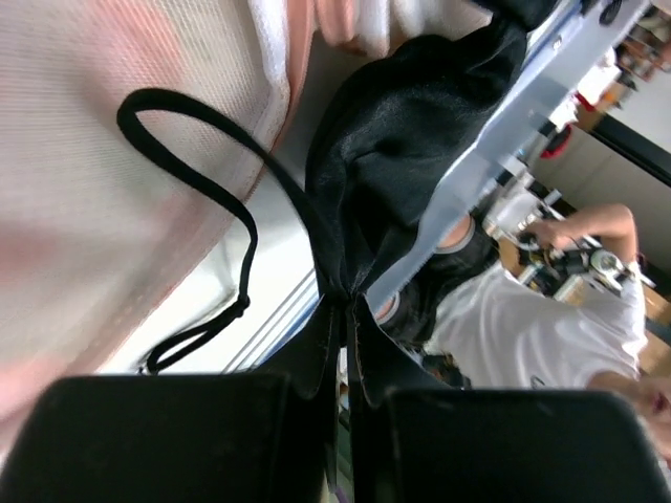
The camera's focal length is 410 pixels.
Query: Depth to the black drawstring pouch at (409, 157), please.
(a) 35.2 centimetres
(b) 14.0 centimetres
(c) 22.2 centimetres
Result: (b)
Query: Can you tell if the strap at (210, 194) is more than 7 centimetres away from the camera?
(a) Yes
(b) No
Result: (a)
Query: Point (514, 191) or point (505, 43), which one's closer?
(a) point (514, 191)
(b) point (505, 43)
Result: (b)
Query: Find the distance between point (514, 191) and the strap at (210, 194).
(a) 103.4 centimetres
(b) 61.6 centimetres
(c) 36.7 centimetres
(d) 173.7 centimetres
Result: (a)
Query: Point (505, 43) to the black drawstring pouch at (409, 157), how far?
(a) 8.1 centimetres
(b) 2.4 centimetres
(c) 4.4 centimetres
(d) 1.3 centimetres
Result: (c)
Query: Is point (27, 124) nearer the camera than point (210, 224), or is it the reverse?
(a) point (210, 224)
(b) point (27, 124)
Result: (b)
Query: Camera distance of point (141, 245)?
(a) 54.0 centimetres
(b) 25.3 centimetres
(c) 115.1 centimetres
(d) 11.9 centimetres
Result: (d)
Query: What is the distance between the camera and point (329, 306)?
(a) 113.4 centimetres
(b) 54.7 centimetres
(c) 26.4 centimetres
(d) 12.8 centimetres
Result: (d)
